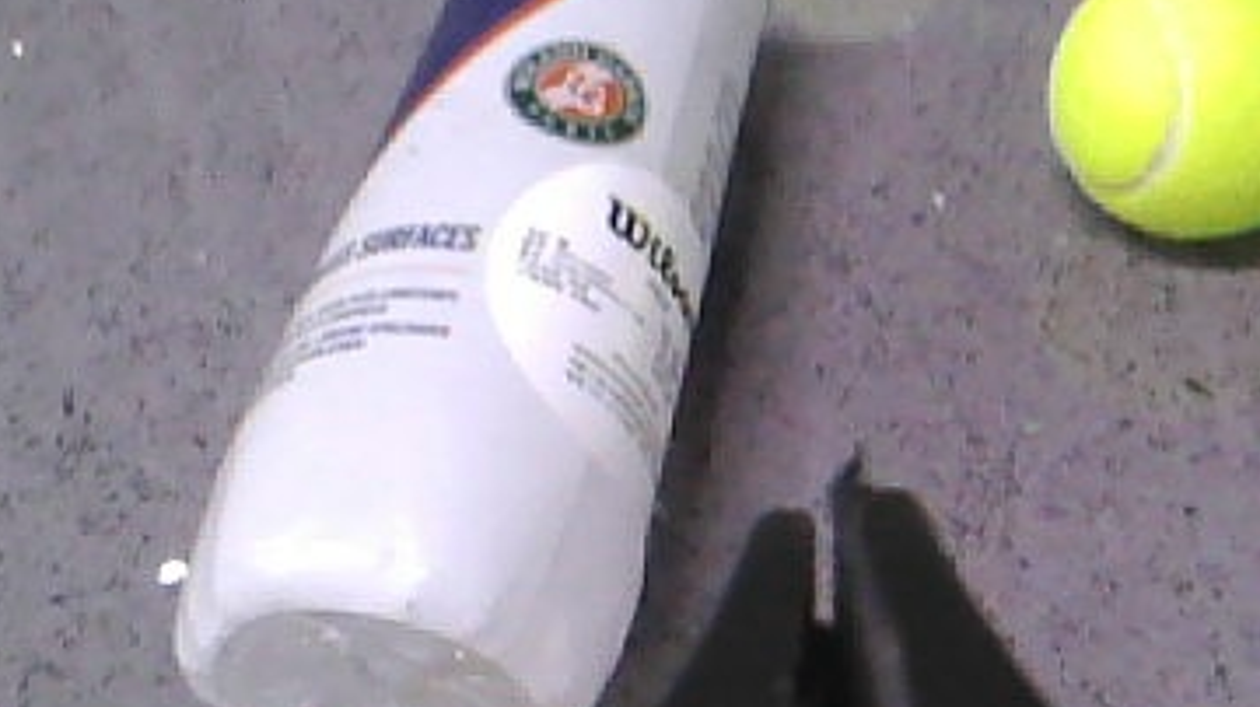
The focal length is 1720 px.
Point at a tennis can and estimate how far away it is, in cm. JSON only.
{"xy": [414, 568], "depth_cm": 26.2}
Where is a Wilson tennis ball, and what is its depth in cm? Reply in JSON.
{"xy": [1202, 75], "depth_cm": 36.8}
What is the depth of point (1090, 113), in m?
0.38
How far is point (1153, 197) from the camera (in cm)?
38.0
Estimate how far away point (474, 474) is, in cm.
27.4
